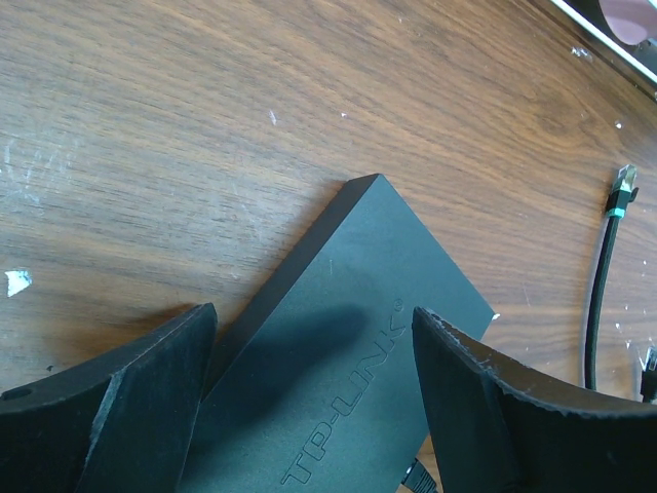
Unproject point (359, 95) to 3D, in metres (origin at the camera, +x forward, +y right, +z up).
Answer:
(0.190, 0.012, 0.074)

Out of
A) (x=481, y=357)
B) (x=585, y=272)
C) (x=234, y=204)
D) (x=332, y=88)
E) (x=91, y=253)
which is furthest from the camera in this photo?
(x=585, y=272)

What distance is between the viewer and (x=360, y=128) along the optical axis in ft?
0.627

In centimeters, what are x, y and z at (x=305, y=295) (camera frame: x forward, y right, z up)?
(15.0, -1.1, -1.7)

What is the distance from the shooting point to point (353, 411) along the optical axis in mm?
162

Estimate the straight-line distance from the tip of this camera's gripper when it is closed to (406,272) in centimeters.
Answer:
4.9

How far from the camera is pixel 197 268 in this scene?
0.506 ft

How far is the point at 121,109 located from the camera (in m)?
0.140

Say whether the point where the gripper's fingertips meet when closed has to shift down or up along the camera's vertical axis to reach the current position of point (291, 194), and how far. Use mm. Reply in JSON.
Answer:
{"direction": "up", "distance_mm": 48}

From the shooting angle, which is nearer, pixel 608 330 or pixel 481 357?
pixel 481 357

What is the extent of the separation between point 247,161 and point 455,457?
0.417 feet

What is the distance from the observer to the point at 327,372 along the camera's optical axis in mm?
156

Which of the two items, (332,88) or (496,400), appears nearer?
(496,400)

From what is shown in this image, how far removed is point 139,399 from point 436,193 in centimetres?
17.4

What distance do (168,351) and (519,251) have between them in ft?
0.726

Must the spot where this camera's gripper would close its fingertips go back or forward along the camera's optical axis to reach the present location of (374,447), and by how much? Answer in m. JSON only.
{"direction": "forward", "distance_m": 0.019}

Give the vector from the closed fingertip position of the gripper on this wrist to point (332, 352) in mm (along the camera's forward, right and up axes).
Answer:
(8, 7, -16)

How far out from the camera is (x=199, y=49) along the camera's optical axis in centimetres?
15.3

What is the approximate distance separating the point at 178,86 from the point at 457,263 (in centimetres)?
16.4

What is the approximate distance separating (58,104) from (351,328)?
130mm

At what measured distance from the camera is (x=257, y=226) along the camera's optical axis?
16.6cm

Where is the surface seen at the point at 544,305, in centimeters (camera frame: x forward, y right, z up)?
(26.8, 14.1, -3.8)

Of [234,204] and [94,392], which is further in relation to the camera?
[234,204]

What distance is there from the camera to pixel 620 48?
0.918 ft

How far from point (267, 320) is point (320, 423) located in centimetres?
4.7

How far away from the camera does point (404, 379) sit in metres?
0.175

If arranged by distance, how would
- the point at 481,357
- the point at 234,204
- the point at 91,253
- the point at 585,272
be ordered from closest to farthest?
1. the point at 481,357
2. the point at 91,253
3. the point at 234,204
4. the point at 585,272
